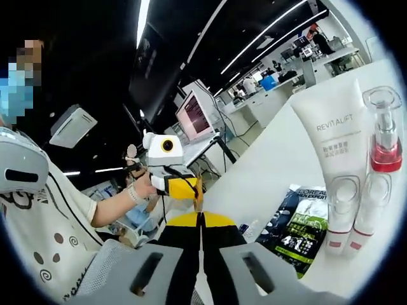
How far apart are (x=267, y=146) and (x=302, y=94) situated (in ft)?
1.96

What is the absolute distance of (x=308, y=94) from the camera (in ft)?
1.88

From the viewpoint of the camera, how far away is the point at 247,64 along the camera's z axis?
4.58m

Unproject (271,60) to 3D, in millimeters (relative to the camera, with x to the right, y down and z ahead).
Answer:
(2792, -3673, 3891)

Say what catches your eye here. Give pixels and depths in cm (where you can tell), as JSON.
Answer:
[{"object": "white Revitalift tube", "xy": [340, 159]}, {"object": "dark sachet", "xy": [302, 222], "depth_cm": 14.4}, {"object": "white table", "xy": [267, 172], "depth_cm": 34.2}]

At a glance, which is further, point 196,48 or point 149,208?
point 196,48

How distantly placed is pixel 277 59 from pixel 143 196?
5.93 m

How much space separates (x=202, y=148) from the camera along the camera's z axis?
0.58 metres

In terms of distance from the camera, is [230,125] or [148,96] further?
[230,125]

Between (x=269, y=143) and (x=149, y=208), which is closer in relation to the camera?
(x=269, y=143)

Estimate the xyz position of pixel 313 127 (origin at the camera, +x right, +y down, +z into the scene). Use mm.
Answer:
(367, -83, 325)

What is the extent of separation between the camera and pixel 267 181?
308mm

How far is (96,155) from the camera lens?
3.27 meters

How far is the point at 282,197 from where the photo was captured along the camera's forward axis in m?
0.23

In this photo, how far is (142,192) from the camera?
0.30m

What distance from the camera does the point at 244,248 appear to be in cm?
5.2

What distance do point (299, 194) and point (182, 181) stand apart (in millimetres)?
215

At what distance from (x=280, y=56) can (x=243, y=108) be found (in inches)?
119.49
